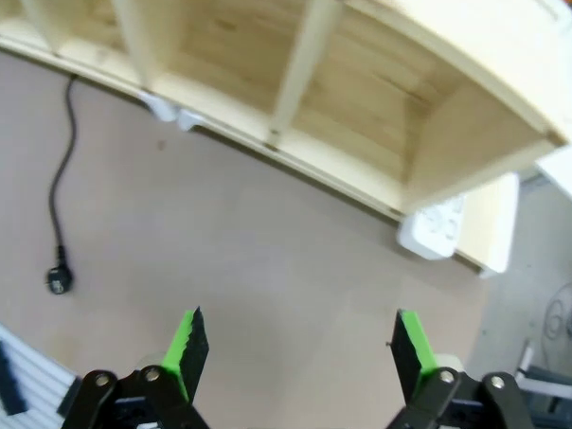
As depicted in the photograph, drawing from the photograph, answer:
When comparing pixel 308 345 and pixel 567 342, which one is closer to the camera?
pixel 308 345

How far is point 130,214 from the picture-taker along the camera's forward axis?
445 millimetres

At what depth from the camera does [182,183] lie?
469mm

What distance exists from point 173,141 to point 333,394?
0.437m

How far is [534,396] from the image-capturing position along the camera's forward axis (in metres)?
1.421

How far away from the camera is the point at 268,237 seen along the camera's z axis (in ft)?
1.562

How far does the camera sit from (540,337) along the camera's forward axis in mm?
1563

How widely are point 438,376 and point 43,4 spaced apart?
0.550 m

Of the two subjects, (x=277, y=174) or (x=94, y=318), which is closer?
(x=94, y=318)

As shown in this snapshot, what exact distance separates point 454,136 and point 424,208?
98 mm

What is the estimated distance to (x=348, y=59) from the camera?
1.540 feet

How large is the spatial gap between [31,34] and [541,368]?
8.088 feet

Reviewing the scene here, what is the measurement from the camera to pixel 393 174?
457mm

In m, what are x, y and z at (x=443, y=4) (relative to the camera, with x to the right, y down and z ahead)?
(0.108, -0.145, 0.186)

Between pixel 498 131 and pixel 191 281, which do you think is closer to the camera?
pixel 498 131

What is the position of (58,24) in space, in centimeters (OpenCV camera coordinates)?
(-33.6, -28.4, 36.9)

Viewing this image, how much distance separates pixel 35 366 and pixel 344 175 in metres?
0.652

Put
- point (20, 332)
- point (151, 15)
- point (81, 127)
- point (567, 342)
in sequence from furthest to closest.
1. point (567, 342)
2. point (81, 127)
3. point (20, 332)
4. point (151, 15)

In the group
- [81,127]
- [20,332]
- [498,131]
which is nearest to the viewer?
[498,131]

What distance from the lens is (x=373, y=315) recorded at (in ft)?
1.575

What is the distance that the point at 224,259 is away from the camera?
0.458 metres

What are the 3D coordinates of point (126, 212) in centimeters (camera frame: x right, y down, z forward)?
(-22.3, -0.4, 44.4)

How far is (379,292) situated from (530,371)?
174.7 centimetres
